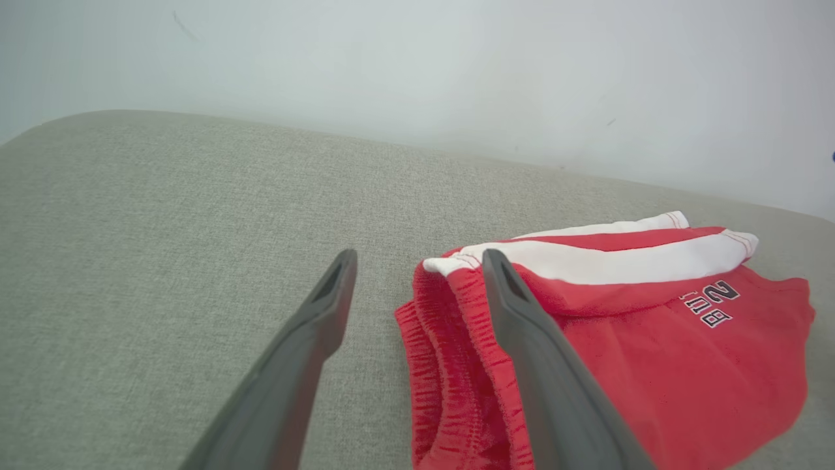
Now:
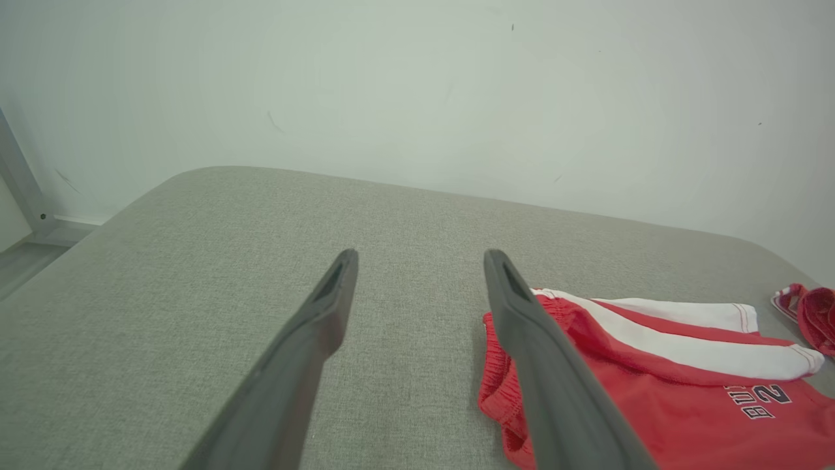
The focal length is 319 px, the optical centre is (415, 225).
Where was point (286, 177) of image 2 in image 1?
[181, 139]
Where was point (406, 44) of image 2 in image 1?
out of view
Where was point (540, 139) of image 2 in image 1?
[603, 64]
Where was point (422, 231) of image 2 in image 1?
[400, 271]
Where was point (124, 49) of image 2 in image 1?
out of view
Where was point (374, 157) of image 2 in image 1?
[346, 85]
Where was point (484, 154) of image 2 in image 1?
[513, 84]
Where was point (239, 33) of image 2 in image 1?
out of view
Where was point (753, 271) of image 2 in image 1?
out of view
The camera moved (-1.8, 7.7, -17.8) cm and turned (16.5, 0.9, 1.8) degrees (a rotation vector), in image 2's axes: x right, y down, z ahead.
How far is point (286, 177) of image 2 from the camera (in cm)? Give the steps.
Same point in image 1: (181, 139)
Lens distortion: small
With the camera's turn undone = (181, 139) rotated by (-16.5, -0.9, -1.8) degrees = (180, 240)
Shift in x = 180 - 286 = -106 px
Pixels from centre = 180 - 415 = -235 px
Depth = (focal length × move right - pixels from centre × move ahead) / shift = (319 × (-1.8) - (-235) × (-17.8)) / (-106) = (-574.2 - 4183) / (-106) = -4757.2 / (-106) = 44.9 cm
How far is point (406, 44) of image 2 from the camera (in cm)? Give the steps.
Same point in image 1: out of view, so can't triangulate
Estimated depth ≈ 51.8 cm
